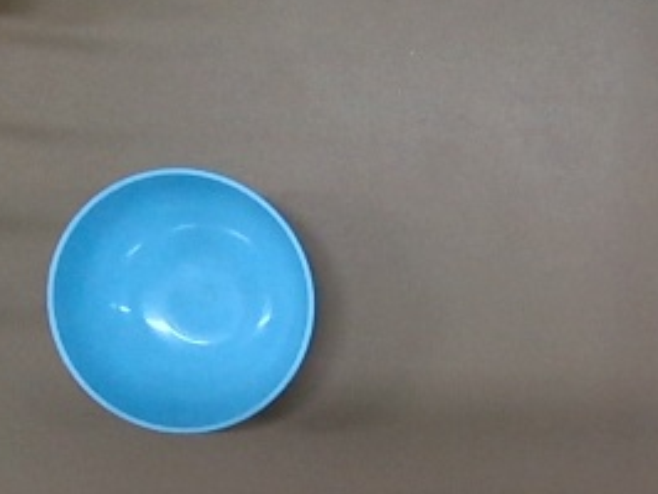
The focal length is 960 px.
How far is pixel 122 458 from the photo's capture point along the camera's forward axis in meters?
0.554

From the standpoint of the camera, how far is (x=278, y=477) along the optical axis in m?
0.545

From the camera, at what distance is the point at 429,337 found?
0.536 metres

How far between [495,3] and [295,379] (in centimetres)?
23.5

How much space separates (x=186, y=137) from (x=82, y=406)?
0.162 metres

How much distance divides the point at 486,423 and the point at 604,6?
240mm

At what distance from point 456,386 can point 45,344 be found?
23.2 centimetres

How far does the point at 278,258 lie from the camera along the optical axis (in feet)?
1.696

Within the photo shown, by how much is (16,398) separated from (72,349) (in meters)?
0.078

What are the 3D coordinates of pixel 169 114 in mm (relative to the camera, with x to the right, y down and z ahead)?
(-85, -70, 549)

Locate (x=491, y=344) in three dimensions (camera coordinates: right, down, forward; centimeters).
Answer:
(9.1, 5.5, 53.2)

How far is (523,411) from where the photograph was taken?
1.741 ft

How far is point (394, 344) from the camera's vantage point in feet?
1.765

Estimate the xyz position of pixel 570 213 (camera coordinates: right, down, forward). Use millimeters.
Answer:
(134, -18, 527)

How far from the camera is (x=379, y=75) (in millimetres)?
537

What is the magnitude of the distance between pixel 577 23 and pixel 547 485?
25.9cm

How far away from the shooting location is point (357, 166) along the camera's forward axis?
0.539 meters

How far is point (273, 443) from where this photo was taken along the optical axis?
0.545m
